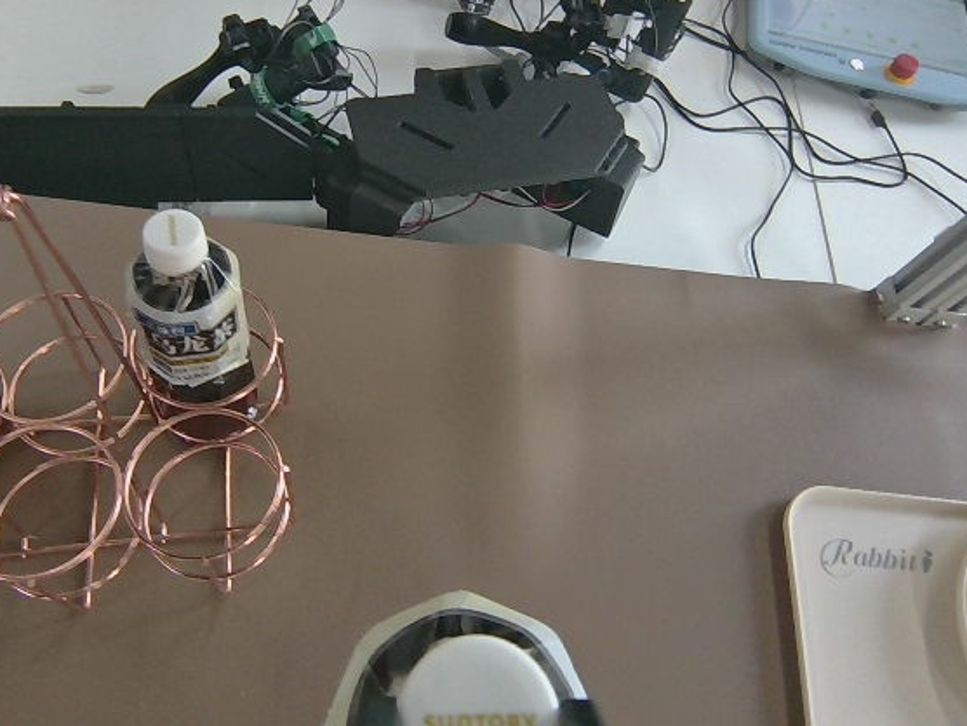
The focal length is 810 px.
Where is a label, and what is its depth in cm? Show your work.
Pixel: (195, 347)
Opposite edges: (146, 343), (245, 308)
Span in pixels = sqrt((245 - 146)^2 + (343 - 308)^2) = 105 px
Physical span ≈ 5.6 cm
Distance = focal length * physical span / span in pixels = 810 * 5.6 / 105 = 43.2 cm
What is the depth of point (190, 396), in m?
0.47
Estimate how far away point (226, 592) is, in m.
0.53
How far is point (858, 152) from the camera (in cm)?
94.1
